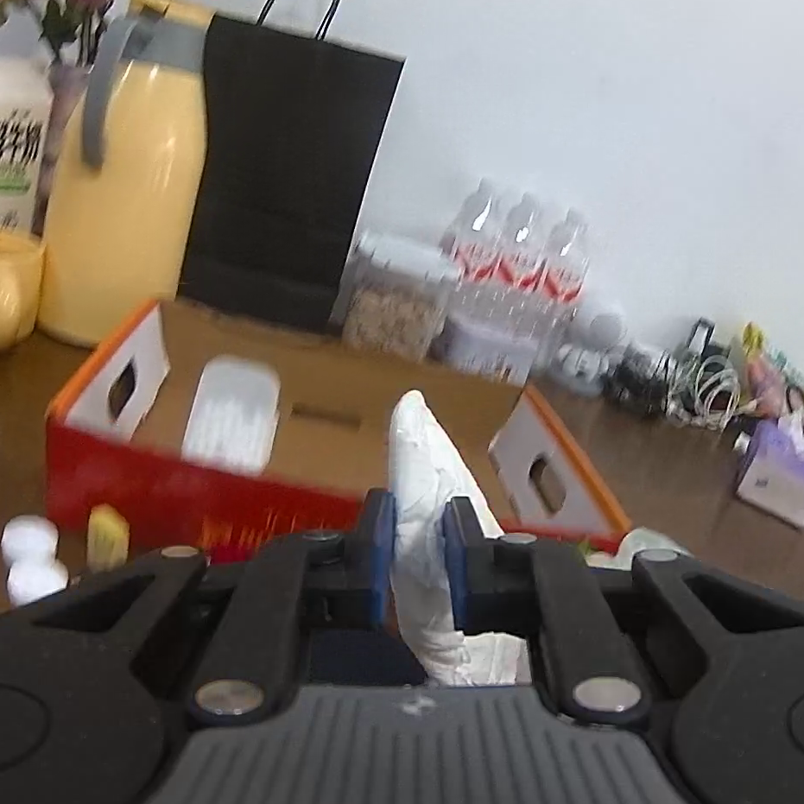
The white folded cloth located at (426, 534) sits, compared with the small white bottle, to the right in the photo.
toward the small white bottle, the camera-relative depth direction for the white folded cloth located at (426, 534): farther
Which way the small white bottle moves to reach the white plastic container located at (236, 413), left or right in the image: right.
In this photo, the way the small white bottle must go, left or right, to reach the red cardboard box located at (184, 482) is right.
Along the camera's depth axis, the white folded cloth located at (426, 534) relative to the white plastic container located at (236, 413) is closer.
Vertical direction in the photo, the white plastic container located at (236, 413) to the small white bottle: down.
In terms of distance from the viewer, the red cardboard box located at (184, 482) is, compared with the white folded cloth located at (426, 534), farther.
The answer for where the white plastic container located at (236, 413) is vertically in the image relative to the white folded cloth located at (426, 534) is up.
